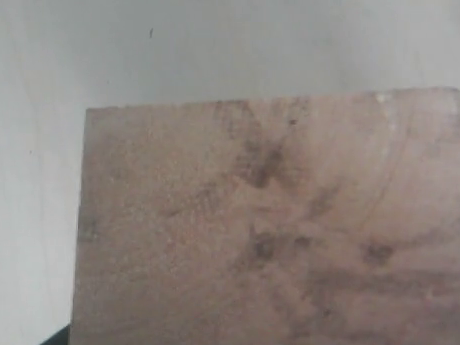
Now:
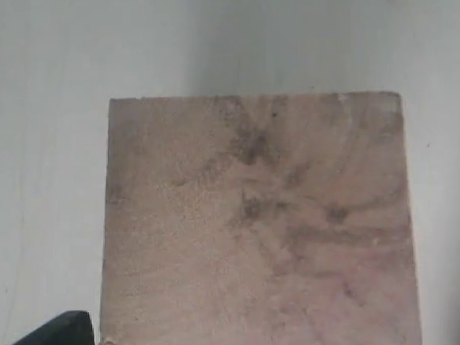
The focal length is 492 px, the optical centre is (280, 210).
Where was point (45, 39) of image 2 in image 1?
out of view
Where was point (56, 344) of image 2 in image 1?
on the gripper
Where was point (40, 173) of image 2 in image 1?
[36, 39]
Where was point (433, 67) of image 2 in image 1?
out of view
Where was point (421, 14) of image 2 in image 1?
out of view
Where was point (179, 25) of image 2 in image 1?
out of view
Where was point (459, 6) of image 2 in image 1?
out of view
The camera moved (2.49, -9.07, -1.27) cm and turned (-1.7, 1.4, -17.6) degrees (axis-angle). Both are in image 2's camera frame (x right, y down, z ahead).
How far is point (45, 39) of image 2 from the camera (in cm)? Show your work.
In image 1: out of view, so can't triangulate
Depth ≈ 23.0 cm
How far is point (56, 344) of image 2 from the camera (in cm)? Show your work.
In image 1: it moves with the camera, so can't triangulate
Depth ≈ 9.9 cm
